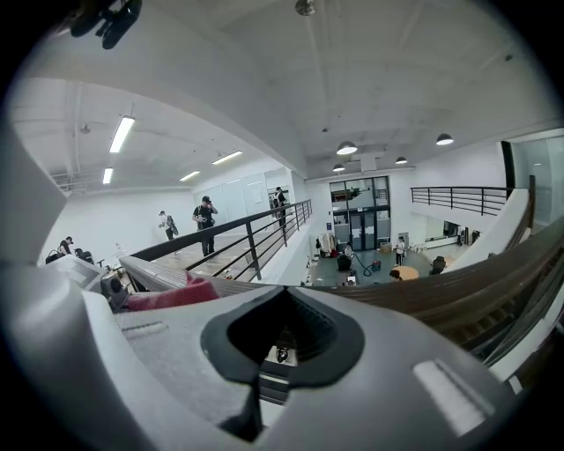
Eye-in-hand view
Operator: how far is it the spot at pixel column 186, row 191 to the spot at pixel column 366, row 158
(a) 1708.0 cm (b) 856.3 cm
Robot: (b)
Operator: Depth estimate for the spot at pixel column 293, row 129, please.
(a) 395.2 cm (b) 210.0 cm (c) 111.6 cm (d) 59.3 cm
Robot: (a)
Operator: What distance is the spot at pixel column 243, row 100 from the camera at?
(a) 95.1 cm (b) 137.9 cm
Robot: (b)
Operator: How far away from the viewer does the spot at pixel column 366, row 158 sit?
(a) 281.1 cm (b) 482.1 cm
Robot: (b)
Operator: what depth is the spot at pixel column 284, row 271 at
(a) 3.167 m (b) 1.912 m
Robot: (b)
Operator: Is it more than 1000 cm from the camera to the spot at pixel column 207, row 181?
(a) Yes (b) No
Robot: (b)
